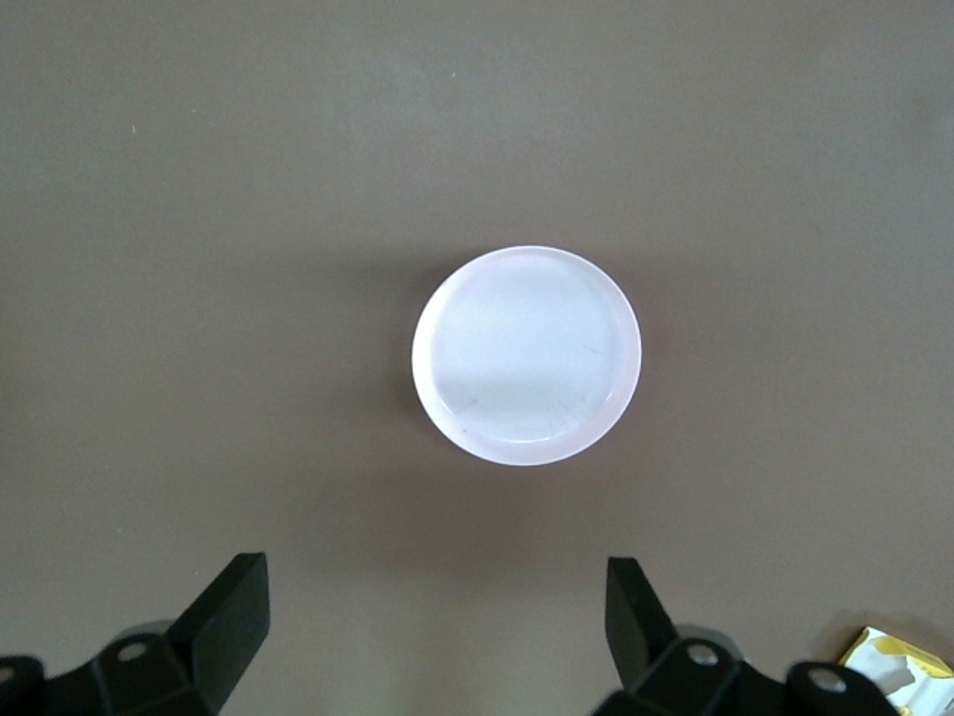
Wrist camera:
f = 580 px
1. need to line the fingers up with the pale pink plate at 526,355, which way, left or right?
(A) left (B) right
B
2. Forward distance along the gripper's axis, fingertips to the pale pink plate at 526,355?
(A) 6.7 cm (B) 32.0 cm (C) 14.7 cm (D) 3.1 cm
B
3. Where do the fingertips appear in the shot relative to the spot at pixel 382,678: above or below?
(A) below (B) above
B
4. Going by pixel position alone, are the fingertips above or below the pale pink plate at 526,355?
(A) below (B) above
A
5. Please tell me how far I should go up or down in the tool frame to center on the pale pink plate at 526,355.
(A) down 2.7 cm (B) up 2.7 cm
B
